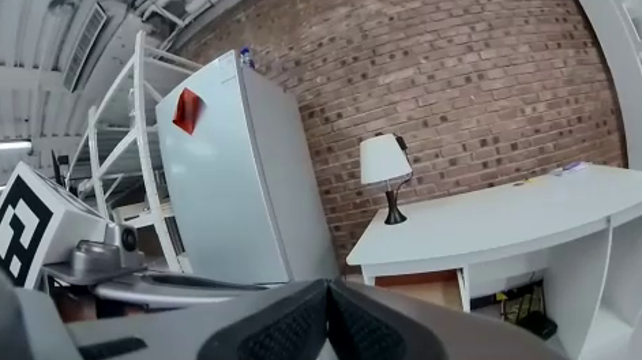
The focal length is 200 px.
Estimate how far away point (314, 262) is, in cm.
89.6
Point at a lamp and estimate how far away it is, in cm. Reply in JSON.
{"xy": [383, 154], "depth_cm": 76.7}
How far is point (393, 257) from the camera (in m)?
0.549
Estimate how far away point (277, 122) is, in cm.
87.3
